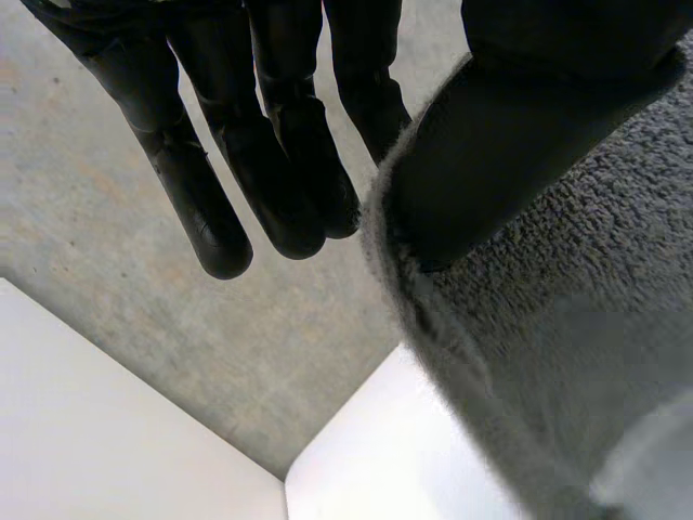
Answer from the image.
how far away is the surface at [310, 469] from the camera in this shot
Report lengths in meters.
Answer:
0.771 m
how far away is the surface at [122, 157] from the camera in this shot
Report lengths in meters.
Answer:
0.701 m
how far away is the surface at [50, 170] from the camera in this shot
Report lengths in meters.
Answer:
0.678 m
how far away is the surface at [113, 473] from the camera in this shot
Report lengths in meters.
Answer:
0.533 m
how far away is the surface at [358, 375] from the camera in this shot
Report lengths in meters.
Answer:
0.849 m
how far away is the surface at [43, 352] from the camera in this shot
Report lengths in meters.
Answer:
0.619 m
